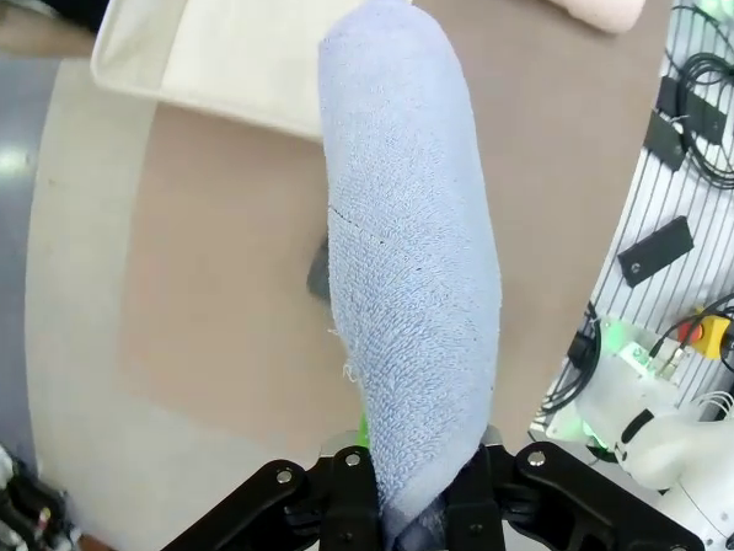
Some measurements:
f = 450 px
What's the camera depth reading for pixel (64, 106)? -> Approximately 135.8 cm.
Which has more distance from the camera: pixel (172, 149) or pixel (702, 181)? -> Pixel (702, 181) is deeper.
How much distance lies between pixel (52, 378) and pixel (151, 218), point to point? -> It's about 168.9 cm.
